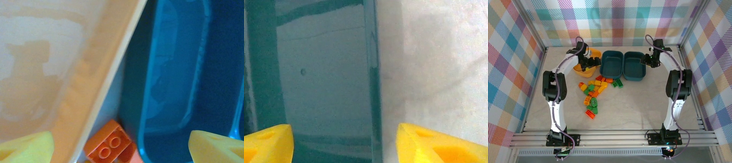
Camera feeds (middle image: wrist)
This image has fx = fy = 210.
The distance separating the empty teal tub near (316, 59) from the fingertips is 0.105 m.
